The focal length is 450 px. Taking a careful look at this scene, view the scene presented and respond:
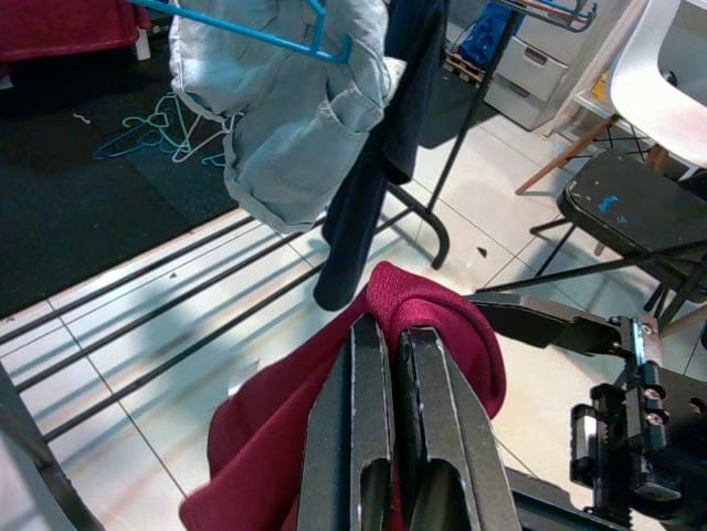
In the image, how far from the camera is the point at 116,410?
842 mm

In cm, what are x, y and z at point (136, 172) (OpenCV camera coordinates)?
(-61.4, -25.2, 123.3)

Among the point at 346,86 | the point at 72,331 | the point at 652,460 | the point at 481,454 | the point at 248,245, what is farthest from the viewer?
the point at 248,245

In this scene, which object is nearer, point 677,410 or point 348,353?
point 348,353

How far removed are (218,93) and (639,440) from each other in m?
0.509

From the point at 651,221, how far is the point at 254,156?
921 millimetres

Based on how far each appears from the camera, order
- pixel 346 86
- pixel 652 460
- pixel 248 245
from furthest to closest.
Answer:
1. pixel 248 245
2. pixel 346 86
3. pixel 652 460

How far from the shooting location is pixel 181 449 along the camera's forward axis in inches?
32.51

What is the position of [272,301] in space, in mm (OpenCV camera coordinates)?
(-204, 93, 1075)

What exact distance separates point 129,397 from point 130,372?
0.053 m

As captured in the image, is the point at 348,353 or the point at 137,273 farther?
the point at 137,273

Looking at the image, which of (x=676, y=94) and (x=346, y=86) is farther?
(x=676, y=94)

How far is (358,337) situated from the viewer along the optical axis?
8.7 centimetres

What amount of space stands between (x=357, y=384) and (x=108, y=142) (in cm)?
145.5

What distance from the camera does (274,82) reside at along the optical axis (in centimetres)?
49.6

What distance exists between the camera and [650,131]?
1.117 metres

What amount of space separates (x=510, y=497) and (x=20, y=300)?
1.116 meters

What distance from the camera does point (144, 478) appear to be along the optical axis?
78.3 cm

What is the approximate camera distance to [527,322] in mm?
195

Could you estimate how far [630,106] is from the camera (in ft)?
3.766

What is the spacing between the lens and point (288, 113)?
50.7cm

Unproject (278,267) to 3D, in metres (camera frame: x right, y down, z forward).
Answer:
(-0.202, 0.011, 1.151)

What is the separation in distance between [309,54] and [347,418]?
0.422 meters
